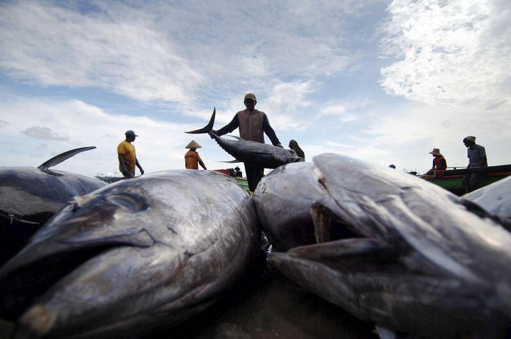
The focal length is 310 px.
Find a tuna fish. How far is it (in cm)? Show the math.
Position in the image: (251, 149)
Edge pixels: (188, 131), (300, 161)
Apparent span = √((300 - 188)² + (161 - 131)²) = 116 px
Real span ≈ 137.1 cm
Distance = focal length · real span / apparent span = 310 · 137.1 / 116 = 366.4 cm
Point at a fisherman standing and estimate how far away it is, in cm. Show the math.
Position in the image: (250, 133)
Edge pixels: (246, 94), (254, 189)
Apparent span = √((254 - 246)² + (189 - 94)²) = 95 px
Real span ≈ 131.4 cm
Distance = focal length · real span / apparent span = 310 · 131.4 / 95 = 428.8 cm
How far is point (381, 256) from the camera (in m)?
1.288
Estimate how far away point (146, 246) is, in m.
1.388
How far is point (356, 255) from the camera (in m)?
1.312
